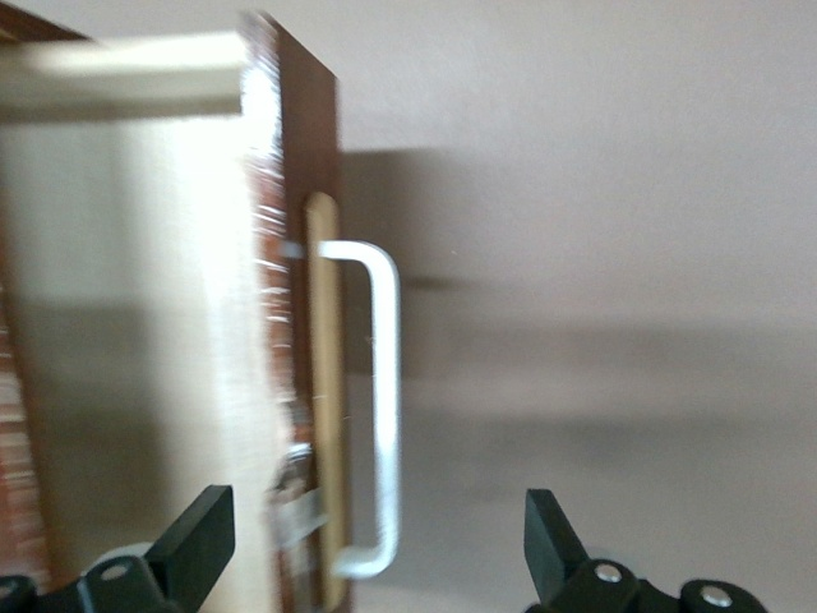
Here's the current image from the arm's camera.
the handle at pixel x=359, y=562 position wrt fingertips: Left 16mm, down 69mm and forward 75mm.
